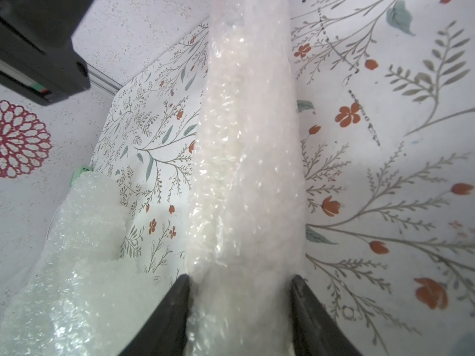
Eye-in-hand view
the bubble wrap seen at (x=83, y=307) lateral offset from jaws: 11.2 centimeters to the left.
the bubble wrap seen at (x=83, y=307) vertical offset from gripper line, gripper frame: 5.4 centimeters down.
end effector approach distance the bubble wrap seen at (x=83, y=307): 2.3 centimeters.
